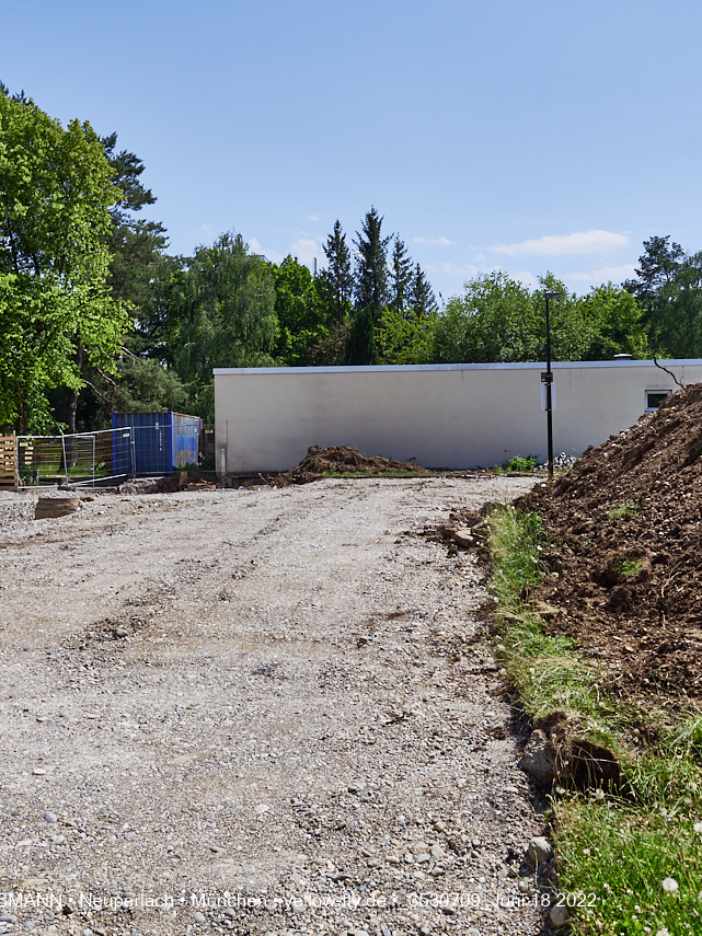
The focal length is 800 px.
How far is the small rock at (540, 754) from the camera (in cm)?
336.1
